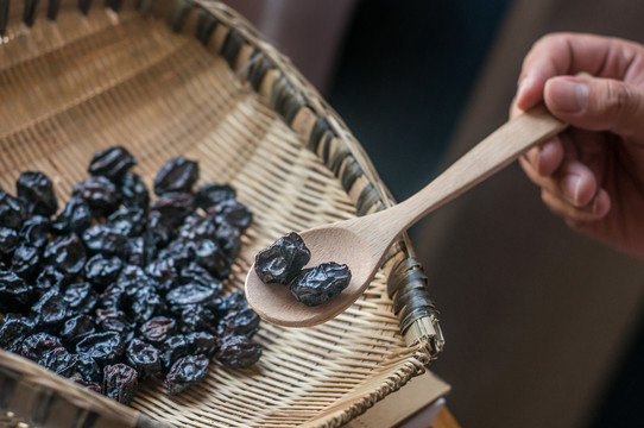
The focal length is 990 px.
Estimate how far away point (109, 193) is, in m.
0.452
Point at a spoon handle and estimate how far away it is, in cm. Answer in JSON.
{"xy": [480, 163], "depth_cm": 42.1}
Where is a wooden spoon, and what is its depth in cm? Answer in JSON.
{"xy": [393, 222], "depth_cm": 40.3}
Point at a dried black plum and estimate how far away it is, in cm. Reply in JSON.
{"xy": [321, 283], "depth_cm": 37.8}
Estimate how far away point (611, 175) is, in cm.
53.2
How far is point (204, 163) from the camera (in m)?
0.491
